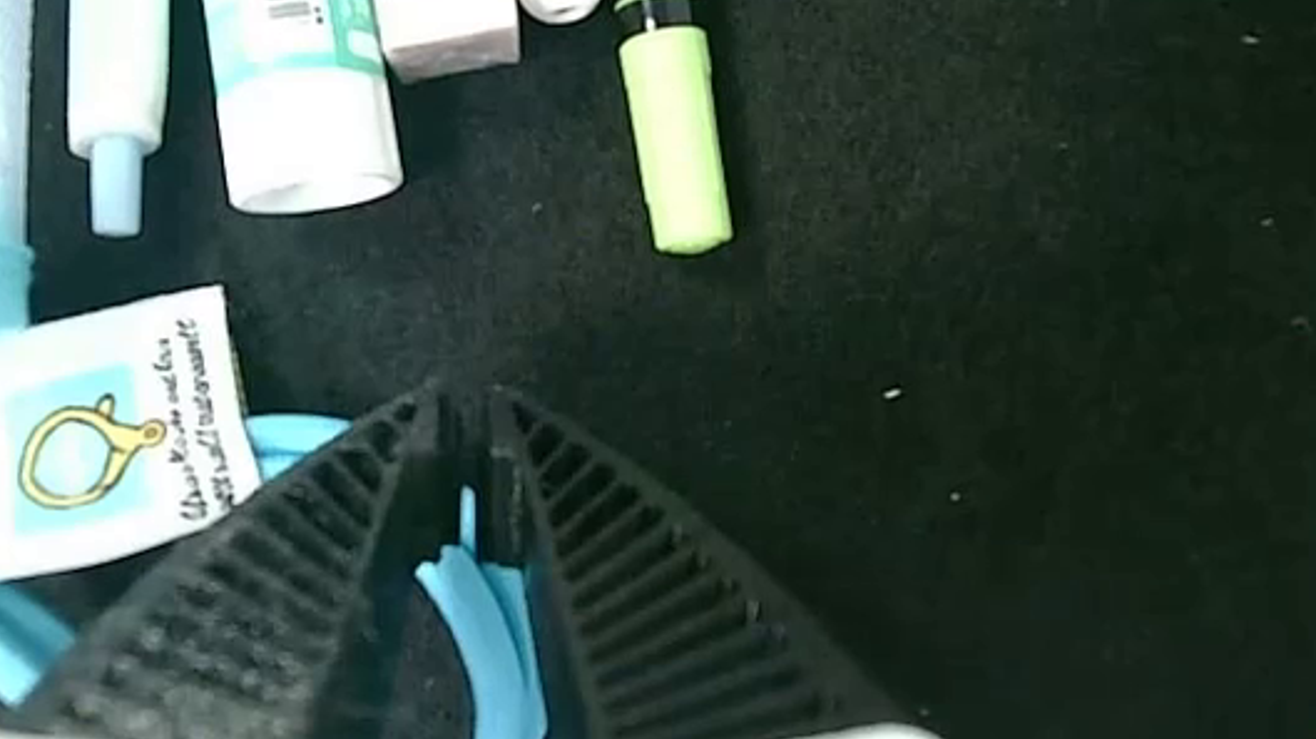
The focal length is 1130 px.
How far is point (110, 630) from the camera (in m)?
0.088
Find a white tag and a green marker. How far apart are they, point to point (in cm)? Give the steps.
White tag: at (113, 451), depth: about 12.9 cm
Green marker: at (665, 60), depth: about 13.5 cm
Difference across the image: about 7.8 cm
Depth difference = 13.5 - 12.9 = 0.6 cm
Total distance = sqrt(difference across the image^2 + depth difference^2) = sqrt(7.8^2 + 0.6^2) = 7.8 cm
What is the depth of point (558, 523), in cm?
10.8
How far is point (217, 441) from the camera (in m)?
0.130
